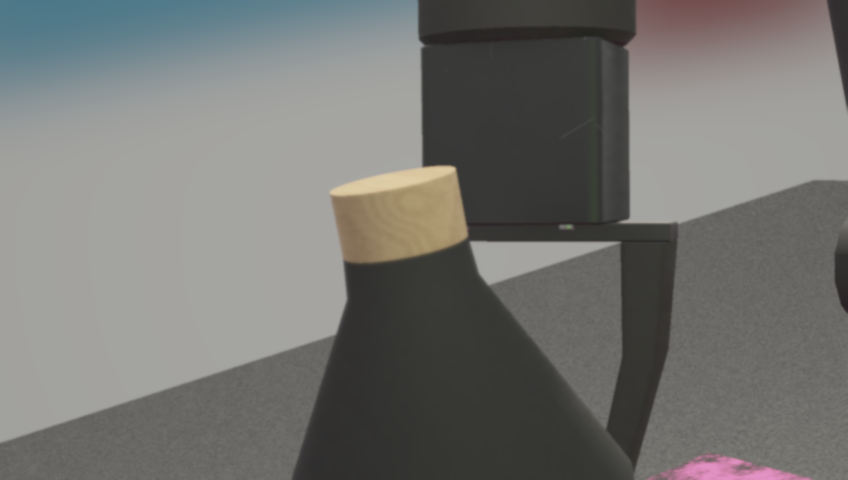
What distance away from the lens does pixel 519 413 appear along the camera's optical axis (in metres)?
0.312

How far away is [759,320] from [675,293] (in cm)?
55.4

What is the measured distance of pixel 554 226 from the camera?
0.446 metres

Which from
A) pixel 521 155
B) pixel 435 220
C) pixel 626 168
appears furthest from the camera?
pixel 626 168

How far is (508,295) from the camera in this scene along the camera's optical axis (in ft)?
17.204

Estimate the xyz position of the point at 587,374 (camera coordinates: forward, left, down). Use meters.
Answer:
(4.052, -0.475, 0.390)

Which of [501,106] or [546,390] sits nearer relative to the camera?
[546,390]

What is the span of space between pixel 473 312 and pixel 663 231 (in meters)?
0.133

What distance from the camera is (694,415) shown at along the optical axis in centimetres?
352.8

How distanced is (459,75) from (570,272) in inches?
198.11

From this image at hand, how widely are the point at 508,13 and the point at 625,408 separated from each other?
0.128m

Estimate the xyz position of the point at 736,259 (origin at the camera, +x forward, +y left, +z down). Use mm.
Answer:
(5122, -1147, 72)

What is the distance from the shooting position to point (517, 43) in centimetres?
42.9

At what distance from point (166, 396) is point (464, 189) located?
14.455ft

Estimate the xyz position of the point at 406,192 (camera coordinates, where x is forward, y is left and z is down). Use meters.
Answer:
(0.313, 0.004, -0.011)

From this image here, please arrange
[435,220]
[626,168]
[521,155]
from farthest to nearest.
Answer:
[626,168] → [521,155] → [435,220]

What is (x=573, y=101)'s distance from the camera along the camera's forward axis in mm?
424

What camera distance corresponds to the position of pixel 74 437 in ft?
14.525

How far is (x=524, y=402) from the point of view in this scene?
1.030 feet

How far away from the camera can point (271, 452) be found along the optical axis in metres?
3.887

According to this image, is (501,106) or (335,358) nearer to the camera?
(335,358)

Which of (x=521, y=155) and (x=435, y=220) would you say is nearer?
(x=435, y=220)
